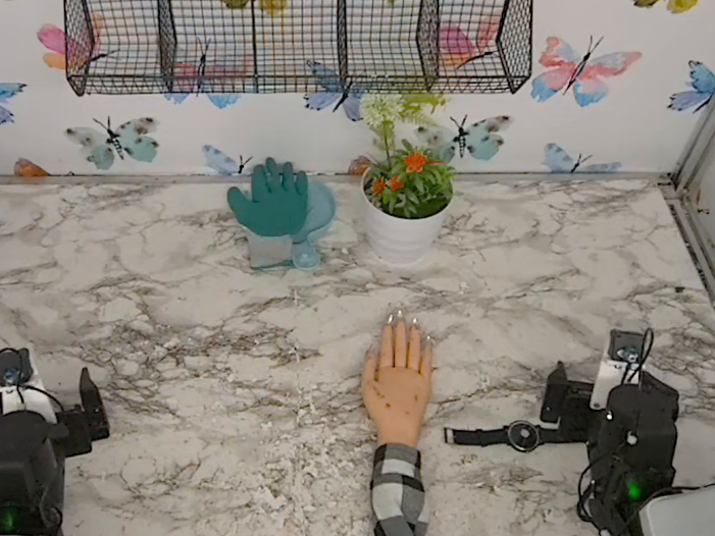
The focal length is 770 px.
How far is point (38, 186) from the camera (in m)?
1.248
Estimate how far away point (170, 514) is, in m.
0.894
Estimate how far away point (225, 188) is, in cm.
121.0
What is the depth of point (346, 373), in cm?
100.9
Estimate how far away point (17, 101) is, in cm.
115.9
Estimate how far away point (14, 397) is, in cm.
77.2
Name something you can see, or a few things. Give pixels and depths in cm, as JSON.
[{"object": "potted plant white pot", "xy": [407, 196], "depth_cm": 102.7}]
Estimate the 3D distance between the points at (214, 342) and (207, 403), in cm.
9.0
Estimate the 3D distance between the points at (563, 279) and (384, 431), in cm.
38.0
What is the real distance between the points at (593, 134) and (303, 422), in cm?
64.1
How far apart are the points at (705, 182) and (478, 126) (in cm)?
37.9
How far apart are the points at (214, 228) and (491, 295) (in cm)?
41.9
